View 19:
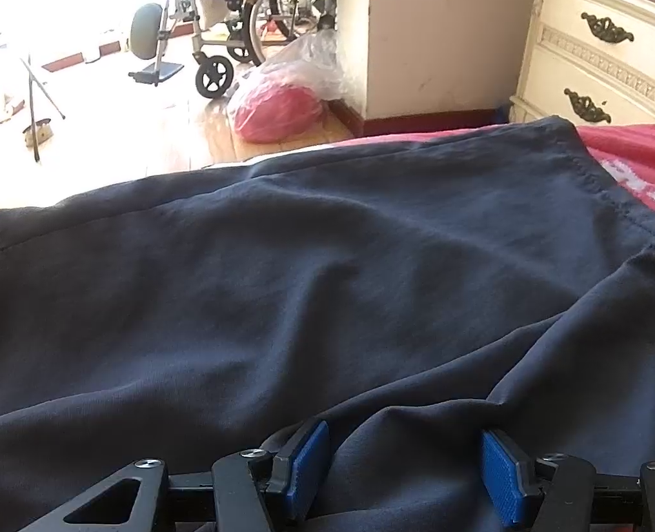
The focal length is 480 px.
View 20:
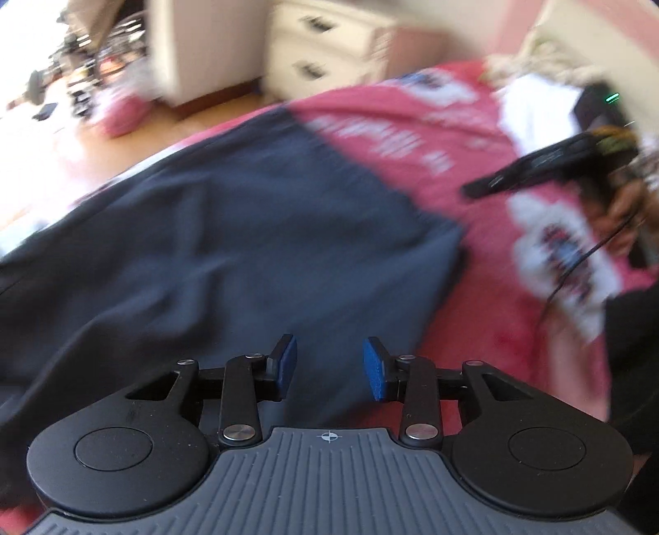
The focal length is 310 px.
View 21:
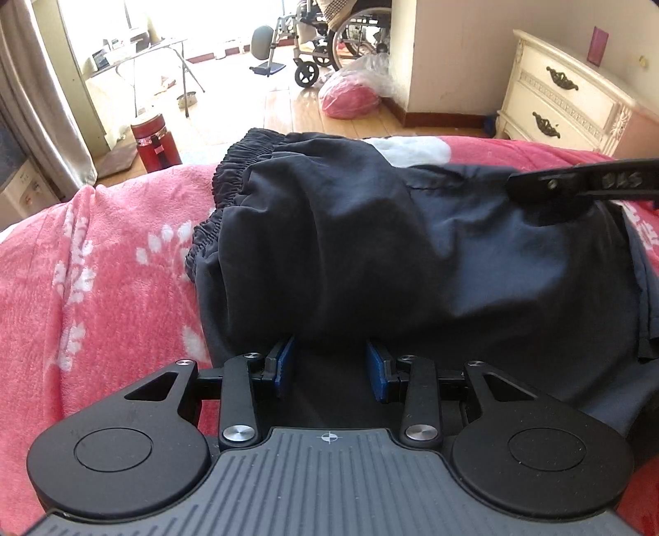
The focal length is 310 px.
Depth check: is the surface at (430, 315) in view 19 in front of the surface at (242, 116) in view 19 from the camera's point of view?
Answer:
Yes
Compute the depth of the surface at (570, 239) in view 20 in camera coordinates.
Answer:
359 millimetres
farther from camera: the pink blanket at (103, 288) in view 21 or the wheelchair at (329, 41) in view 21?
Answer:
The wheelchair
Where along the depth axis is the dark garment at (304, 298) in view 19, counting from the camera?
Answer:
179 millimetres
